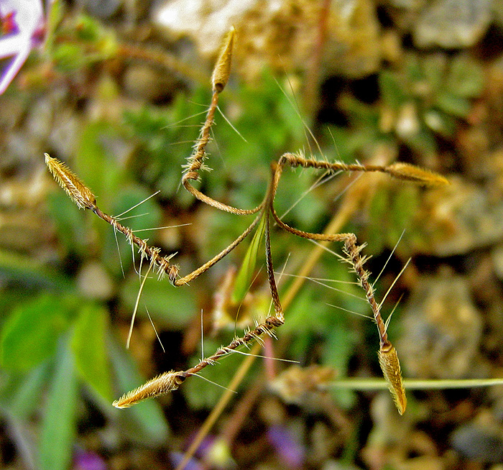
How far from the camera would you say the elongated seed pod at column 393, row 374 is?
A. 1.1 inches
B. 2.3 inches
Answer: B
